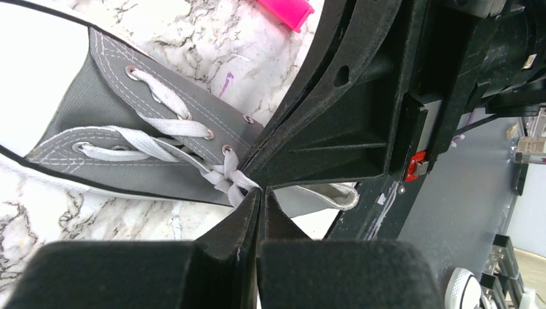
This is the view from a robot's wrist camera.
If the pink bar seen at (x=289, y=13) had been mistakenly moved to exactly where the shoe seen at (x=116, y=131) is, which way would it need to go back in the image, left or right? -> Right.
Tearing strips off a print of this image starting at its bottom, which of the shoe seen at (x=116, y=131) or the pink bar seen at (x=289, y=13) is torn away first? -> The shoe.
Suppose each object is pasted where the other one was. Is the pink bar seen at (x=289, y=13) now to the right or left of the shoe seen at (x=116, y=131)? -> Left.
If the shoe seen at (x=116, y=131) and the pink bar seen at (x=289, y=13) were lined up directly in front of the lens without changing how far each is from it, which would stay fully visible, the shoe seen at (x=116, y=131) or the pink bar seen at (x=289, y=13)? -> The shoe.
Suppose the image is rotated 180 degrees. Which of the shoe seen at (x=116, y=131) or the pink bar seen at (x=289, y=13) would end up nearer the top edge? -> The shoe.
